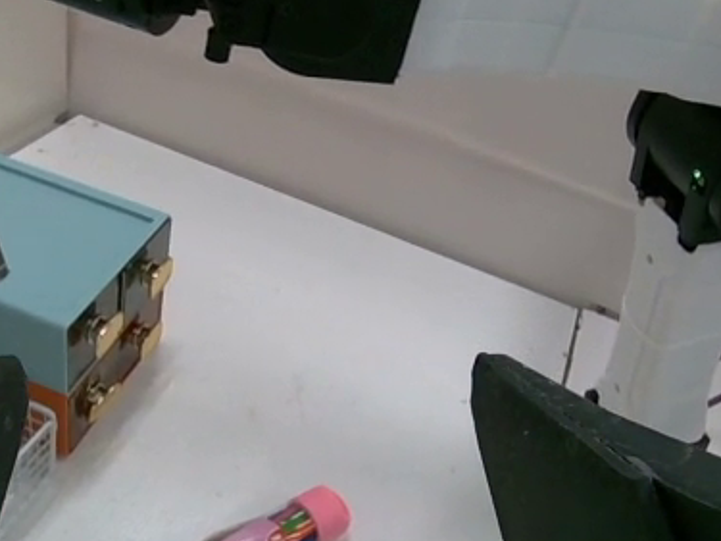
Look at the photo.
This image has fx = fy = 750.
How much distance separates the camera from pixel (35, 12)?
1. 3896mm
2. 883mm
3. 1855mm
2.
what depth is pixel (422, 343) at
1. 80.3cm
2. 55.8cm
1.
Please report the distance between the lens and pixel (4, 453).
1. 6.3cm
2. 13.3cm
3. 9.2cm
2.
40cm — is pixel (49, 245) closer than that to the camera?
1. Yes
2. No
2.
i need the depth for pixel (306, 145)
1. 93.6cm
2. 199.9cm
1.
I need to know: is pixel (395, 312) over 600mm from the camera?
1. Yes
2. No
1.
